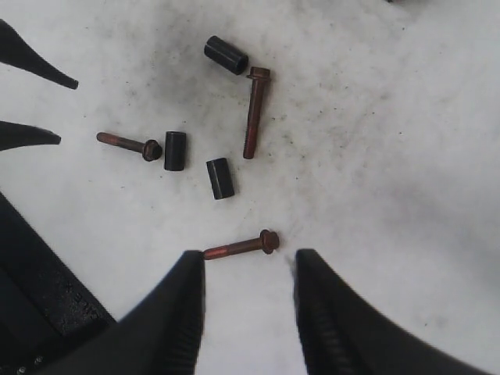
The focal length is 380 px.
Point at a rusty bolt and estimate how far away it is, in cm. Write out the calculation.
Location: (259, 76)
Opposite edges: (255, 149), (259, 67)
Span in the image = sqrt((259 - 255)^2 + (149 - 67)^2) = 82 px
Actual span ≈ 6.5 cm
Depth = focal length * actual span / span in the image = 380 * 6.5 / 82 = 30.1 cm
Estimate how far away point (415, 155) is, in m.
0.27
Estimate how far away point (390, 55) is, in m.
0.27
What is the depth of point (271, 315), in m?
0.33
